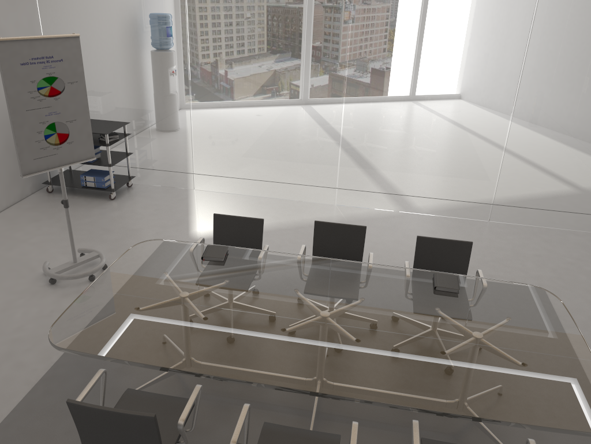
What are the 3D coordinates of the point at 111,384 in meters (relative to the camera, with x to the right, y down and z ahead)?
(-1.26, 1.11, 3.50)

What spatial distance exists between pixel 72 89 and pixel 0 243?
2.03 metres

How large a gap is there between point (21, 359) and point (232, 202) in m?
3.24

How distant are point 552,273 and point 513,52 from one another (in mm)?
2344

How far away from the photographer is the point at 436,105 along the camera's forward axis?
579 centimetres

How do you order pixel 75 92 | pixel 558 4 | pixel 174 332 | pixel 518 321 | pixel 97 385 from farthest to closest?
pixel 558 4, pixel 75 92, pixel 97 385, pixel 518 321, pixel 174 332

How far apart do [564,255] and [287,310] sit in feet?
12.4

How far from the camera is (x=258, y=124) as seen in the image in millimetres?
6251

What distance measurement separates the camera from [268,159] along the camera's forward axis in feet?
21.0

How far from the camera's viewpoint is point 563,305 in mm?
3309

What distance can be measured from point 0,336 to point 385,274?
295 cm

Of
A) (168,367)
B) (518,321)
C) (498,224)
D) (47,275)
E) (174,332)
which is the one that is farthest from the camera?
(498,224)

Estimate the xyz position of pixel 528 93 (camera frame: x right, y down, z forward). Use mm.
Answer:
(2540, -1397, 5568)

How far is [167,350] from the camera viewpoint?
2756mm

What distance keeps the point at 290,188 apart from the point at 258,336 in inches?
149

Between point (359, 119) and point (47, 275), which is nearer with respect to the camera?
point (47, 275)

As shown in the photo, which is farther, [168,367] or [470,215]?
[470,215]

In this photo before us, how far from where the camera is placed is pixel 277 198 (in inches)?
260

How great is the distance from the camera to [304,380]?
2592mm

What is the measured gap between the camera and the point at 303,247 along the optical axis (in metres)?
4.05

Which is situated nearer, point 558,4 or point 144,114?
point 558,4

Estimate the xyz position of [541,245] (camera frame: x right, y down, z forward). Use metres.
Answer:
(2.75, 0.26, 5.71)

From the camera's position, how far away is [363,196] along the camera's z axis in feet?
21.0
